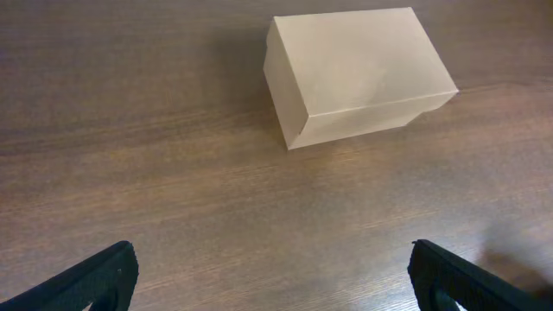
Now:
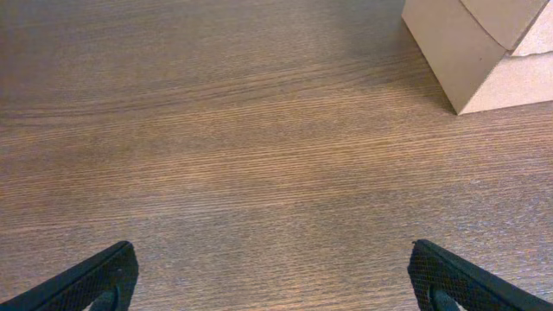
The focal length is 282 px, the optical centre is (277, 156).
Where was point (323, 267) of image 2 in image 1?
[206, 251]
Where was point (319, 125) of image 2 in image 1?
[204, 159]
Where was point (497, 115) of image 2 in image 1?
[309, 149]
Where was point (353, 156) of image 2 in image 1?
[225, 181]
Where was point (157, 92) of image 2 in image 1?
[74, 133]
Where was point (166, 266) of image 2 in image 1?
hidden
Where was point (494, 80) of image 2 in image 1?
[300, 139]
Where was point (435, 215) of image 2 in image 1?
[268, 214]
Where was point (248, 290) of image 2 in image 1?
[163, 270]
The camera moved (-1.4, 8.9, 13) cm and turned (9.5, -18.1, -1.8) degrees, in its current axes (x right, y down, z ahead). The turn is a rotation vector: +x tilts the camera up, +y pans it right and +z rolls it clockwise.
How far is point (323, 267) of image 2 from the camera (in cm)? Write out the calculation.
Same point in image 1: (206, 251)
Lens distortion: small
Corrected for the turn = (206, 251) rotated by (-9.5, 18.1, 1.8) degrees = (291, 302)
Shift in y = 302 - 267 = 35 px
Pixels from centre = 302 - 156 = 146 px
Depth = (focal length * move down - pixels from centre * move ahead) / shift = (282 * 8.9 - 146 * 13) / 35 = (2509.8 - 1898) / 35 = 611.8 / 35 = 17.5 cm
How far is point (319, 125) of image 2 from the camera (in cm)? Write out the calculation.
Same point in image 1: (204, 159)
Lens distortion: small
Corrected for the turn = (204, 159) rotated by (-9.5, 18.1, 1.8) degrees = (294, 205)
Shift in y = 205 - 125 = 80 px
Pixels from centre = 205 - 156 = 49 px
Depth = (focal length * move down - pixels from centre * move ahead) / shift = (282 * 8.9 - 49 * 13) / 80 = (2509.8 - 637) / 80 = 1872.8 / 80 = 23.4 cm
